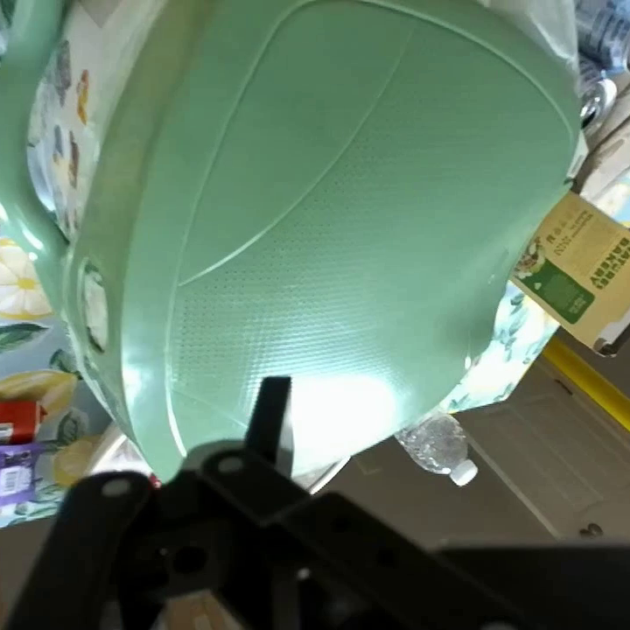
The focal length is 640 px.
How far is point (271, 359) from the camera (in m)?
0.27
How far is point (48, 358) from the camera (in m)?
0.51
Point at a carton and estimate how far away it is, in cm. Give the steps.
Position in the image: (592, 271)
Opposite edges: (553, 318), (617, 222)
Size in pixels = sqrt((617 - 553)^2 + (318 - 222)^2) = 115 px
Real size ≈ 13.5 cm
Distance = focal length * real size / size in pixels = 640 * 13.5 / 115 = 75.1 cm
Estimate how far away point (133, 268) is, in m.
0.22
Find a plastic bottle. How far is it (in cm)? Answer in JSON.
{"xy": [438, 446], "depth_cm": 64.9}
